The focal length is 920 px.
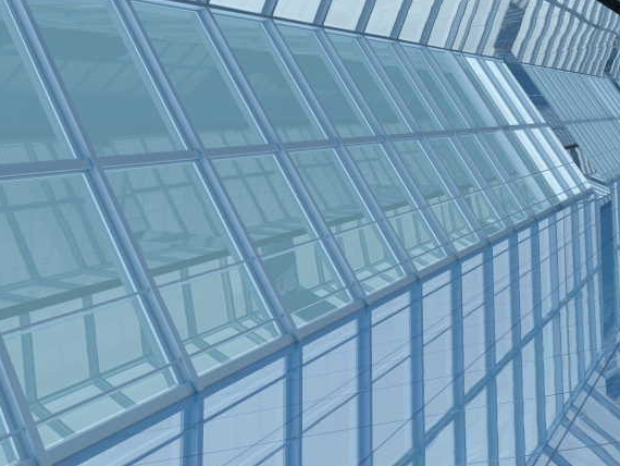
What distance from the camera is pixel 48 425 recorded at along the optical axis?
4874 cm

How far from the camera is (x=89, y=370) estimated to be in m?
46.8

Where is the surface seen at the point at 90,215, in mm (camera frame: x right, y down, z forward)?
(-10496, -893, 45676)

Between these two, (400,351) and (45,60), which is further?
(45,60)

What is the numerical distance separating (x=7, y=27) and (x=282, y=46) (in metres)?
38.4

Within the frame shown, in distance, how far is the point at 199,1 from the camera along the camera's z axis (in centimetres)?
1263

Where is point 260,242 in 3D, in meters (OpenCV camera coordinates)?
(-1.95, 0.27, 37.95)

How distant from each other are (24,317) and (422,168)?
24186 mm

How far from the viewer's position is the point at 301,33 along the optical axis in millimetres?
38263

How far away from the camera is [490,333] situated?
7.66 metres

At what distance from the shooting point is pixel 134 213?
43.8 m

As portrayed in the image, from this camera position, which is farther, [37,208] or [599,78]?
[37,208]

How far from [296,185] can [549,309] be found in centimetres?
531

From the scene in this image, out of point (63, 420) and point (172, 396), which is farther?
point (63, 420)

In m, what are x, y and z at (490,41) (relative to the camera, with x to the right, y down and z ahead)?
(4.42, -4.54, 22.32)

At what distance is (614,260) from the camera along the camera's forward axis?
1010 cm

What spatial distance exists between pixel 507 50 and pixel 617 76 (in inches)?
986

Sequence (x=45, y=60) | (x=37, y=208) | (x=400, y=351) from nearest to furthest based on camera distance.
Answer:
(x=400, y=351), (x=45, y=60), (x=37, y=208)

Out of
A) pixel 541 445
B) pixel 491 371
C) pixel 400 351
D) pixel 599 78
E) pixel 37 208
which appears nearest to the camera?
pixel 541 445

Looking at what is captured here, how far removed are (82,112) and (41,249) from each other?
7093 mm

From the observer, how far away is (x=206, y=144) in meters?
40.2

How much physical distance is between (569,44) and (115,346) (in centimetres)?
2792

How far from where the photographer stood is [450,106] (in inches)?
1472
